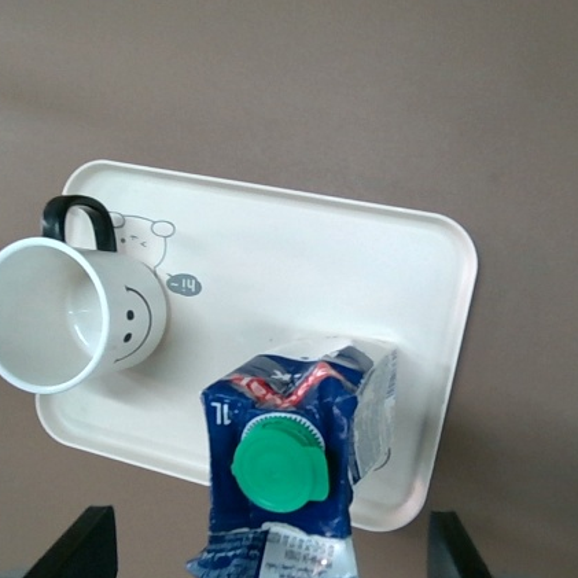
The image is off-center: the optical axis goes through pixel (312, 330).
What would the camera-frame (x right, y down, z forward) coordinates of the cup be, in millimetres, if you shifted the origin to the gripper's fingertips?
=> [-176, -71, 239]
